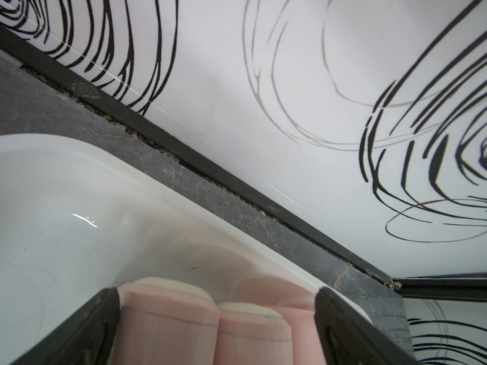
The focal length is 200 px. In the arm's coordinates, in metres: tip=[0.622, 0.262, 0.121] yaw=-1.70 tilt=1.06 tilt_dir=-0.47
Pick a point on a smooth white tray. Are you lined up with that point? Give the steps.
Smooth white tray: pixel (56, 205)
Spot straight below the gripper: (205, 298)
Offset right in the image ≈ -0.083 m
Offset up in the image ≈ 0.052 m
Image right, in the arm's axes = (cos(yaw), sin(yaw)) = (cos(-1.70), sin(-1.70)) = (-0.129, -0.992)
Image up, in the arm's axes = (-sin(yaw), cos(yaw)) = (0.992, -0.129)
Move = offset right · image right + offset up · image up = -0.083 · (-0.129, -0.992) + 0.052 · (0.992, -0.129) = (0.062, 0.076) m
New position = tip + move = (0.622, 0.262) + (0.062, 0.076) = (0.684, 0.338) m
Length of the move = √(0.062² + 0.076²) = 0.098 m
Lined up (within 0.02 m)? 0.098 ≥ 0.02, so no
